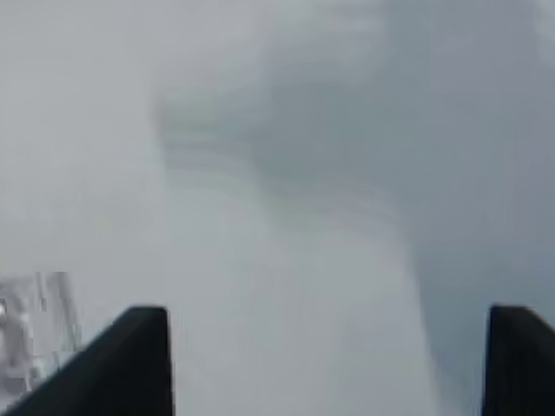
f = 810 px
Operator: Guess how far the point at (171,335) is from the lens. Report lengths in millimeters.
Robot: I'd say 267 mm.
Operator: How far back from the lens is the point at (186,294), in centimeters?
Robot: Approximately 26.4 cm.
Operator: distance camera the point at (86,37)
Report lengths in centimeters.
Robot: That's 24.1 cm.
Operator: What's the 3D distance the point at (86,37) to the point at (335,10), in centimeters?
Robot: approx 7.4 cm
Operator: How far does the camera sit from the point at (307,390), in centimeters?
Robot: Depth: 27.4 cm.
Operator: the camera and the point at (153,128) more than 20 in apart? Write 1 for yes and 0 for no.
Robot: 0
